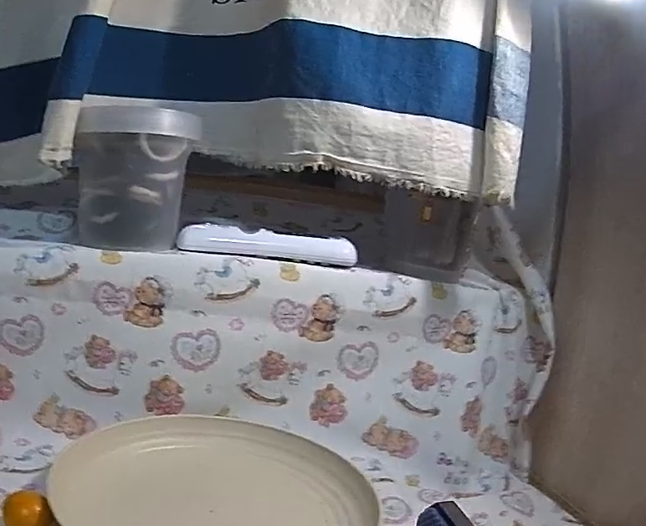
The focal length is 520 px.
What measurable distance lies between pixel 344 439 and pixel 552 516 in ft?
0.628

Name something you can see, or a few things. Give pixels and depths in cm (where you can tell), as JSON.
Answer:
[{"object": "clear lidded tub", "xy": [138, 177]}, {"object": "cream plate", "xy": [213, 521], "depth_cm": 26.3}, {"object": "small orange fruit", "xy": [25, 513], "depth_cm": 20.6}, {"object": "white case", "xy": [264, 246], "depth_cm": 39.5}]

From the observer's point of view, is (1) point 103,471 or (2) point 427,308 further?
(2) point 427,308

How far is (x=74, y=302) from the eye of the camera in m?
0.339

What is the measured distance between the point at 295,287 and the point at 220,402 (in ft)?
0.346

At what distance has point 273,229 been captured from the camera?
50.8 cm

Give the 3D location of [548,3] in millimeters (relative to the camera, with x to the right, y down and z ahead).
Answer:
(248, -276, 456)

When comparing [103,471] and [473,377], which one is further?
[473,377]

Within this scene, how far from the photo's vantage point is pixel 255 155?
1.325 ft

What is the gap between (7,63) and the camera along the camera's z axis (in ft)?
1.115

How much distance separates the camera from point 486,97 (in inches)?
14.74

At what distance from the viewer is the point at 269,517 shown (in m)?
0.279

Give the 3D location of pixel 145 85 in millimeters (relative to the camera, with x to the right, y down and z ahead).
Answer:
(-148, -164, 421)

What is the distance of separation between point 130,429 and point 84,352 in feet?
0.224

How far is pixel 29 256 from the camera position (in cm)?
32.4

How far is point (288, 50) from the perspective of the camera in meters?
0.368

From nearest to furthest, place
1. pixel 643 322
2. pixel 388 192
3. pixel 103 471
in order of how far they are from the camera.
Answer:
pixel 103 471 → pixel 643 322 → pixel 388 192

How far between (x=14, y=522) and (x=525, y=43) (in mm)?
464
